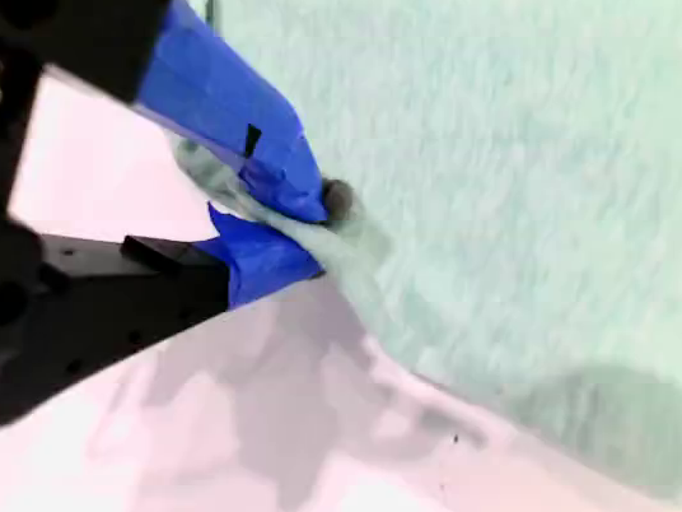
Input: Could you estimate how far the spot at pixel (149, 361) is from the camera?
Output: 16.9 cm
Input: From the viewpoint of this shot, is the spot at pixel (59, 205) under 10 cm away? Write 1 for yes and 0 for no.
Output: 0
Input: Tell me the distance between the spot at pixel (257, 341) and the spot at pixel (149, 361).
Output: 4.0 cm
